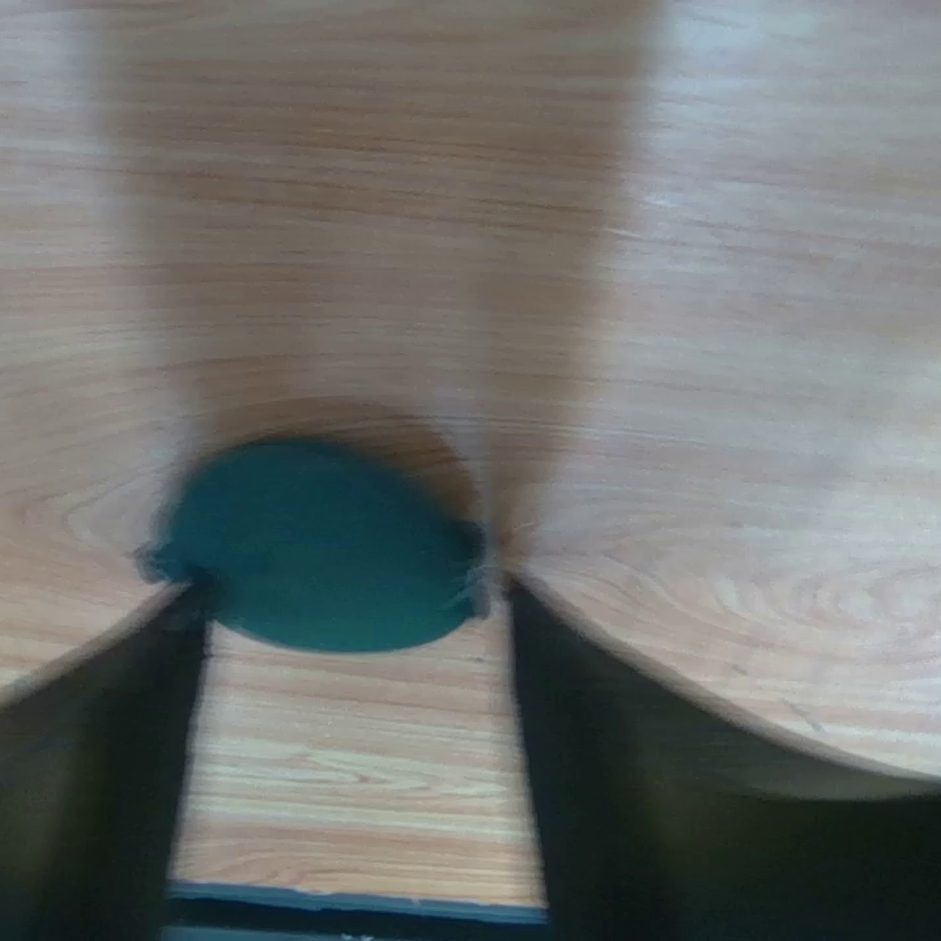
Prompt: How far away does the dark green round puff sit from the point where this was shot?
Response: ~13.5 centimetres

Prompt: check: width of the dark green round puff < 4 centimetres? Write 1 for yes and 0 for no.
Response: 0

